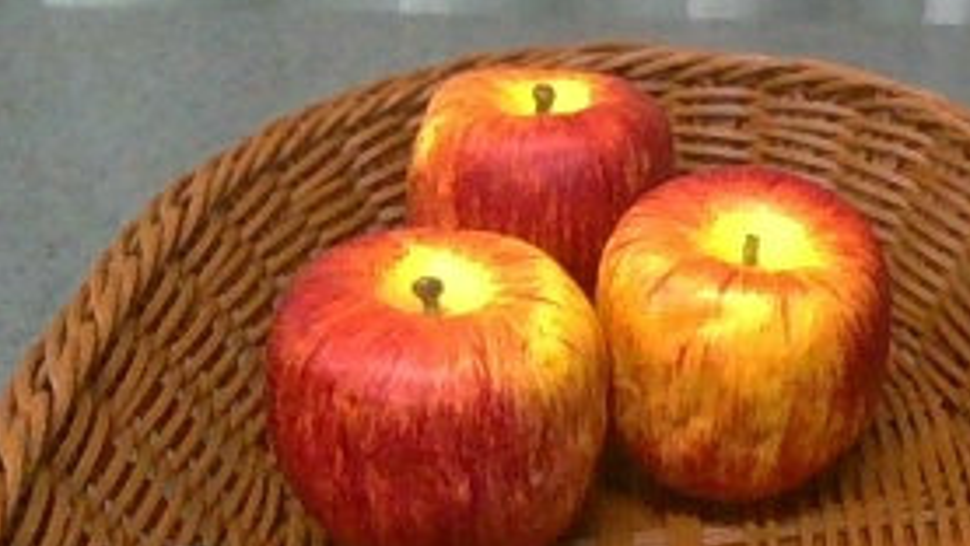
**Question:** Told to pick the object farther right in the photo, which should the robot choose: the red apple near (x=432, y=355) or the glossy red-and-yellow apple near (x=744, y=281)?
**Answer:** The glossy red-and-yellow apple.

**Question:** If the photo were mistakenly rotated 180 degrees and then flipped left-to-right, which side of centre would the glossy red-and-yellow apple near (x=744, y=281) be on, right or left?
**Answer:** Right.

